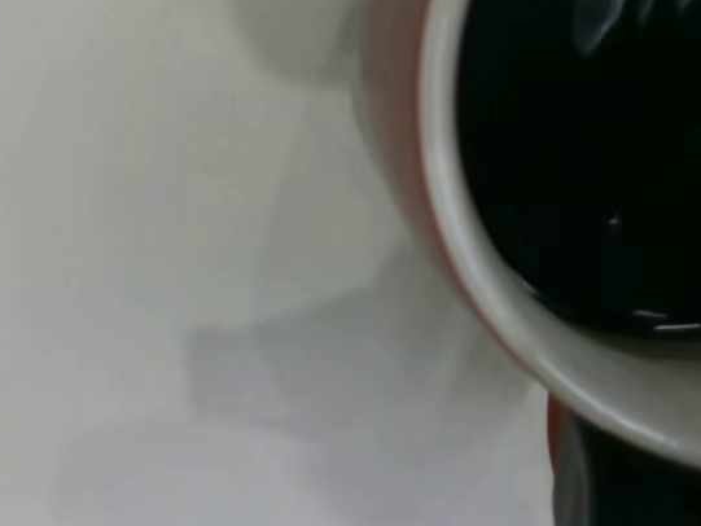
The distance between the lens and pixel (259, 333) is 196 mm.
Along the camera's viewing axis, pixel (271, 14) is 176 mm out.
Pixel (215, 368) lies at roughly 199 mm from the camera.
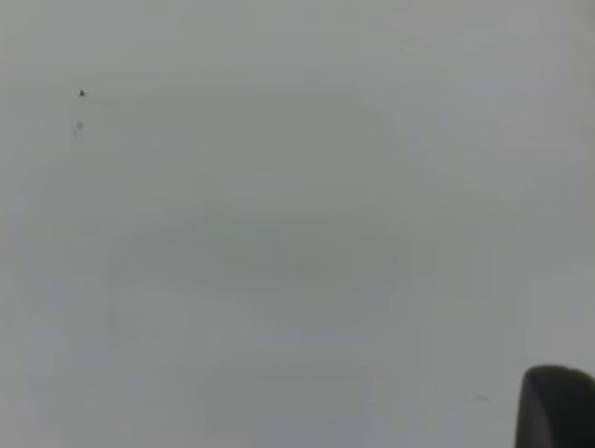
The distance between the lens and pixel (381, 361) is 485 mm.
Along the camera's viewing axis, pixel (582, 7) is 575 mm out.
Pixel (225, 278) lies at roughly 505 mm from the camera.
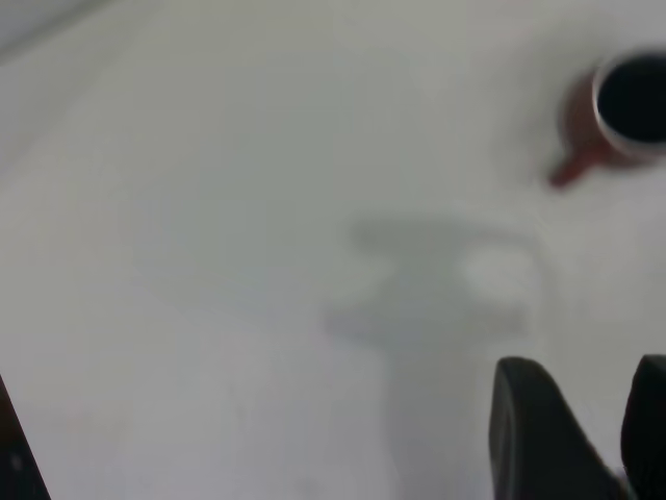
The distance between the lens and pixel (520, 24) is 542 mm.
Along the camera's viewing axis, pixel (176, 449) is 601 mm out.
Pixel (509, 335) lies at roughly 543 mm from the camera.
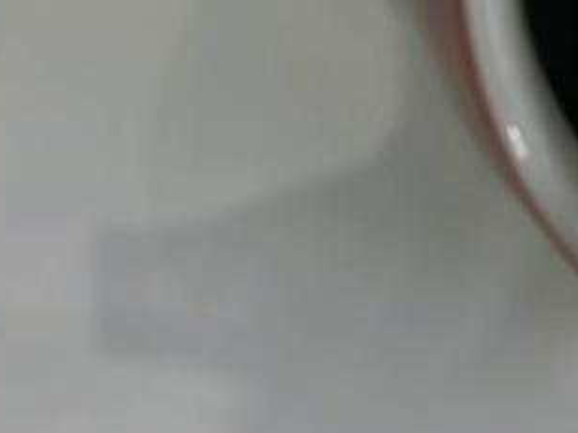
The distance between the lens and pixel (140, 174) is 195 mm.
Along the camera's viewing axis, pixel (390, 388) is 203 mm out.
Pixel (138, 55) lies at roughly 188 mm from the camera.
